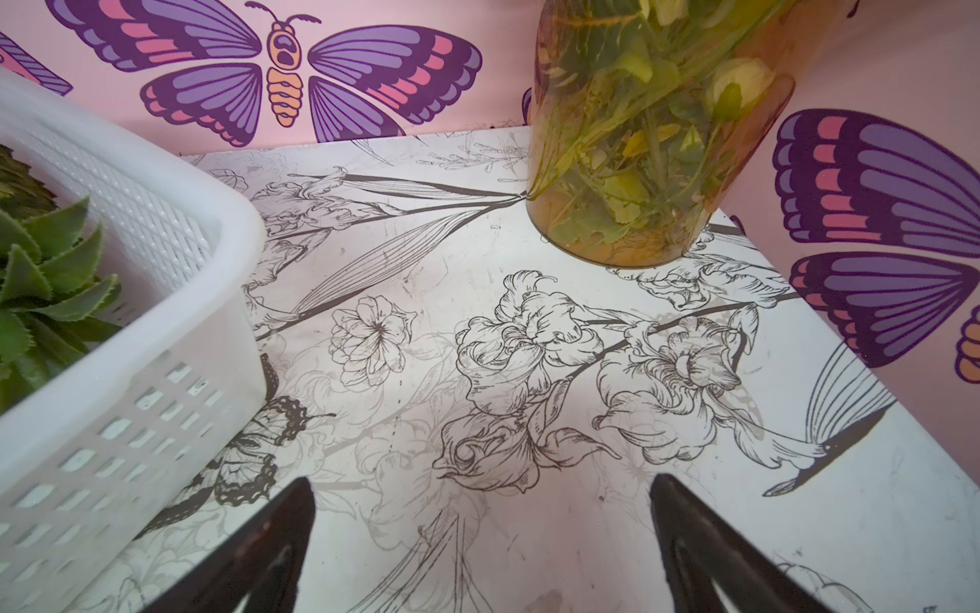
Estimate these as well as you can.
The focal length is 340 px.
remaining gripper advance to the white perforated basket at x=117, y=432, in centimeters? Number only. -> 2.2
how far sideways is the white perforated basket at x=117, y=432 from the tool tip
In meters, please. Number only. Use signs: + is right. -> -0.124
